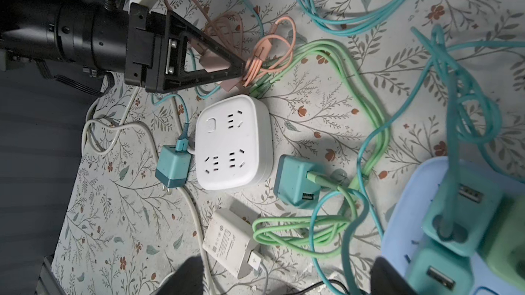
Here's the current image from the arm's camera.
**If the white adapter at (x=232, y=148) and the teal charger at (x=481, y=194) swapped places, would the white adapter end up closer to the camera than it is now?
A. no
B. yes**
B.

**In a horizontally flipped copy of this image, which side of the white adapter would the teal charger be on, left or right?
A. right
B. left**
B.

**If the teal charger were shoved straight toward the white adapter, which way would it slide in the camera's view, left or right?
A. left
B. right**
A.

**Would a depth camera at this viewpoint give the white adapter a lesser depth reading than the teal charger?
A. yes
B. no**
B.

